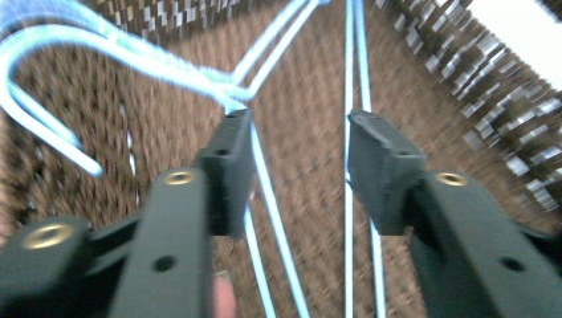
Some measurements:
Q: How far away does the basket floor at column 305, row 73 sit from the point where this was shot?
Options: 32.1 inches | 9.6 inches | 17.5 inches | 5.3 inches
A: 9.6 inches
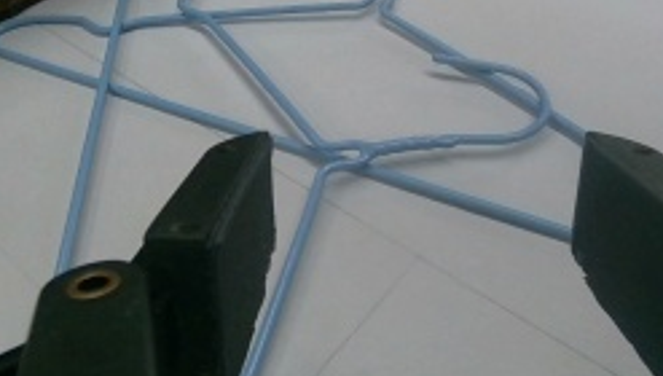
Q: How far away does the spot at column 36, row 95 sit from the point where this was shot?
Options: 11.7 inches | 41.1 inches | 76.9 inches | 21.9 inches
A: 11.7 inches
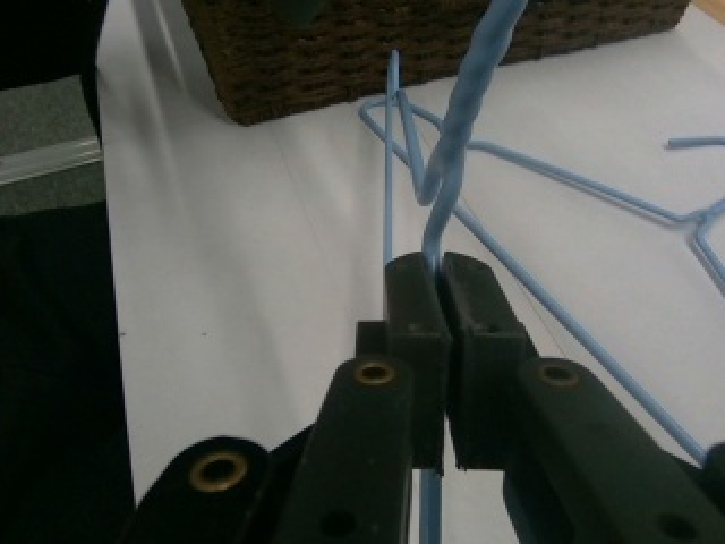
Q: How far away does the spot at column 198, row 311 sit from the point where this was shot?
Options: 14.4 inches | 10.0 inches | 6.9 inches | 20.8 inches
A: 10.0 inches
